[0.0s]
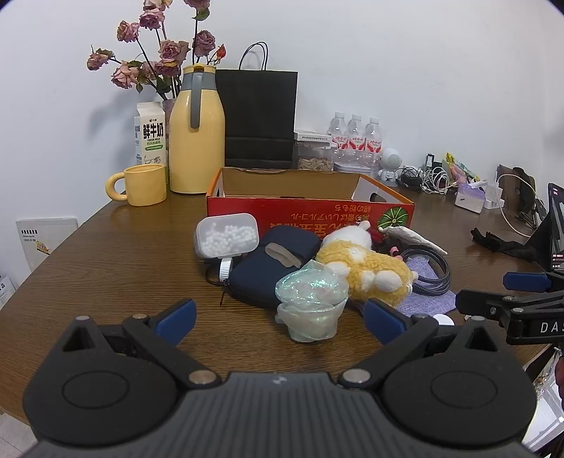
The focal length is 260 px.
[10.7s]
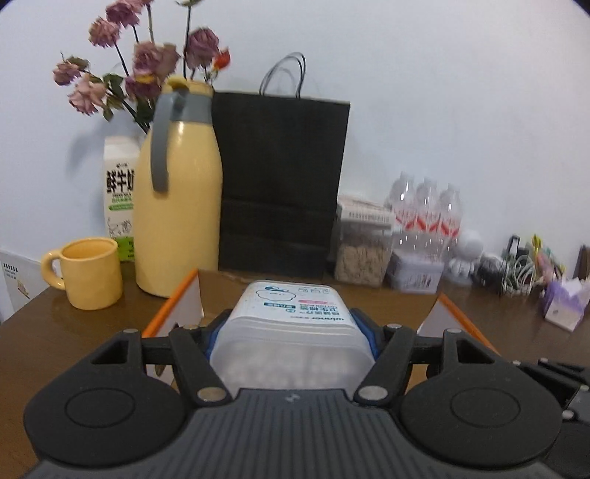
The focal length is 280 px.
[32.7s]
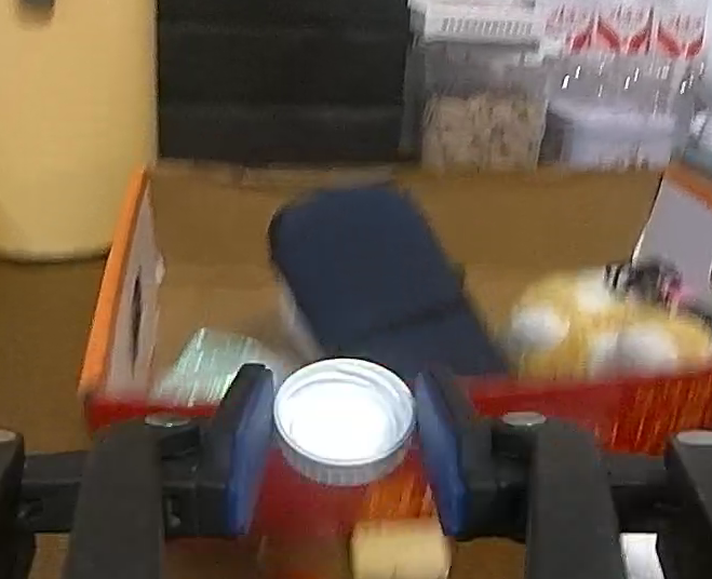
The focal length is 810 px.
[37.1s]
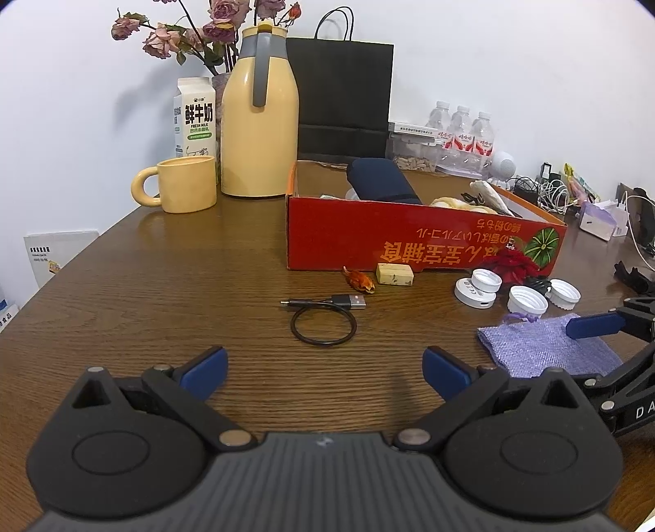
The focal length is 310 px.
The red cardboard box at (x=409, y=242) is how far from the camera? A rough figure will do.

It's about 27 cm away.

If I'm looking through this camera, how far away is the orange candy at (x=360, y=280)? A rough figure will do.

It's roughly 25 cm from the lens.

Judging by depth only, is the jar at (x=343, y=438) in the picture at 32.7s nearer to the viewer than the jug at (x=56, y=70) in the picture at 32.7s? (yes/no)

Yes

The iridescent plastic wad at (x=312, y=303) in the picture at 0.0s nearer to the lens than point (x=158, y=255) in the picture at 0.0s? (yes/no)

Yes

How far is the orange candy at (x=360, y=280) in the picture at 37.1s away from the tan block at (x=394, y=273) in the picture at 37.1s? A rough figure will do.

Around 3 cm, point to point.

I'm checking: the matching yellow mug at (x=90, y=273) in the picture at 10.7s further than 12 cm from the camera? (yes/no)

Yes

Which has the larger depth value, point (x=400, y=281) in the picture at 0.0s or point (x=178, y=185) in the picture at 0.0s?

Point (x=178, y=185) in the picture at 0.0s sits farther back.

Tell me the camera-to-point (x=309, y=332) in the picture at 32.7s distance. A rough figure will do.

Close to 31 cm.

